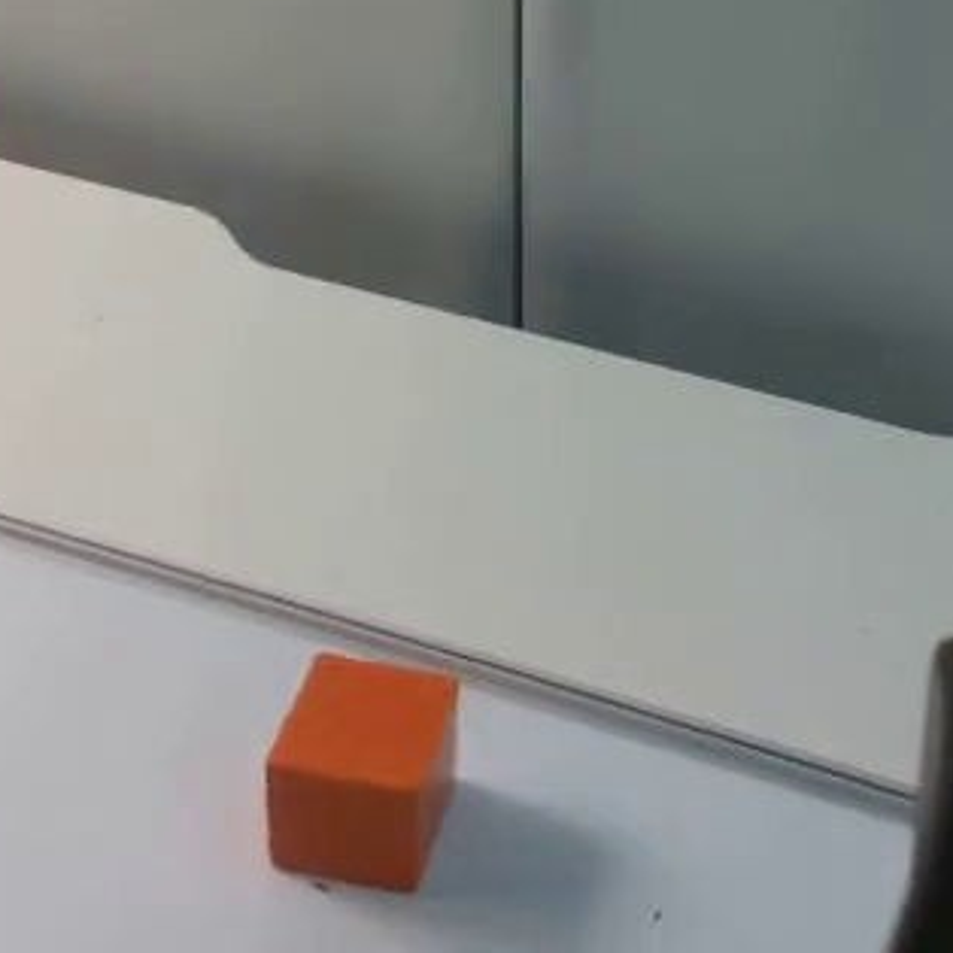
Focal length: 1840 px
1. For a 3.4 centimetres opening, is the orange cube narrow enough? Reply YES or NO.
NO
2. What's the range from the camera to the whiteboard, in centimeters?
64.2
